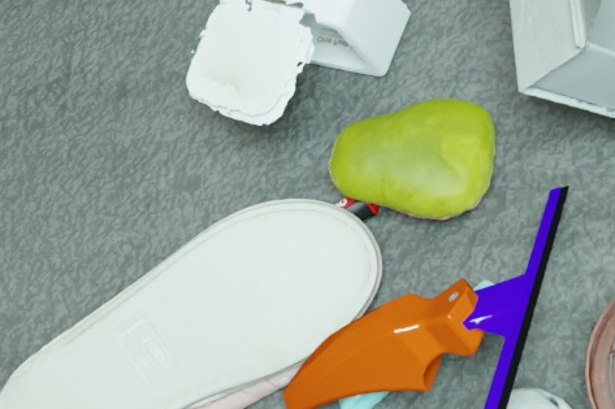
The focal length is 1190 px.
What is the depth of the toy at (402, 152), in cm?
78.2
